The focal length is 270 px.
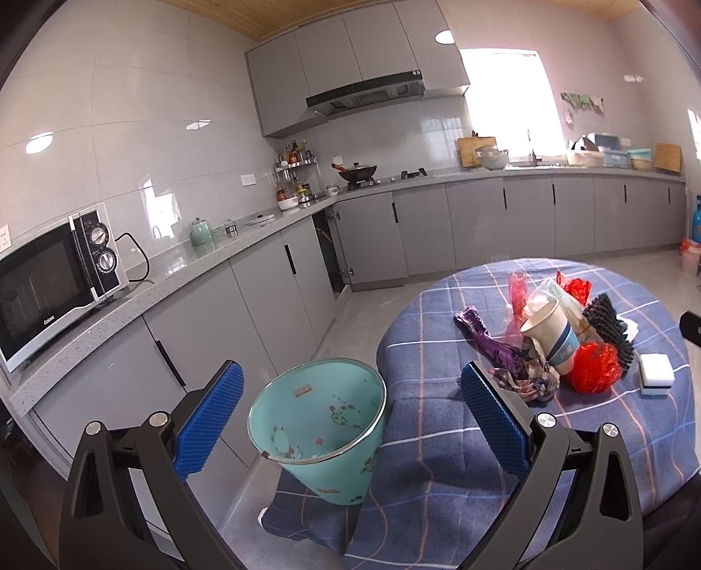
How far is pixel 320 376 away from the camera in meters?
0.483

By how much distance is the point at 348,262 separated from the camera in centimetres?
211.2

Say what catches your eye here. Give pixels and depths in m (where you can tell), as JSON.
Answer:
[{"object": "worktop", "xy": [210, 259], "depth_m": 0.753}, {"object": "teal bin", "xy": [322, 415], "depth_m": 0.506}, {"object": "microwave", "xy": [48, 281]}, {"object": "purple wrapper", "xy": [486, 336], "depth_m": 0.392}]

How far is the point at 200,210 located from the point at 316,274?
820 millimetres

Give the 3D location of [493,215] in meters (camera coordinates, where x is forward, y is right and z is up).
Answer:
(1.692, 1.020, 0.525)

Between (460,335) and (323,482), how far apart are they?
0.321m

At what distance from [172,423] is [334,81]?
7.765 feet

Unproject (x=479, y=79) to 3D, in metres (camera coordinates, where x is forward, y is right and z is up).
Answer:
(1.676, 1.157, 1.877)

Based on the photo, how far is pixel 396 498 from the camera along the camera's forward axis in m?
0.258

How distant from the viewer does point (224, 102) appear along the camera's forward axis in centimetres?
153.3

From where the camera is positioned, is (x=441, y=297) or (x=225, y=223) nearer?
(x=441, y=297)

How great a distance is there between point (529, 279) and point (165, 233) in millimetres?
1541

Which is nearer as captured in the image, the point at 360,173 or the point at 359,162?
the point at 360,173

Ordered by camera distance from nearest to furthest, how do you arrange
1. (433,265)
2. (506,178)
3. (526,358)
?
(526,358) < (506,178) < (433,265)

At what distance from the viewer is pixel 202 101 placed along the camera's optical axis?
1.316 metres

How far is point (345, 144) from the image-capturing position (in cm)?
222.9

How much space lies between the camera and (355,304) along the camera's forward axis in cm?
201.4

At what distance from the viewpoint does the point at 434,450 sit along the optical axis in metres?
0.248
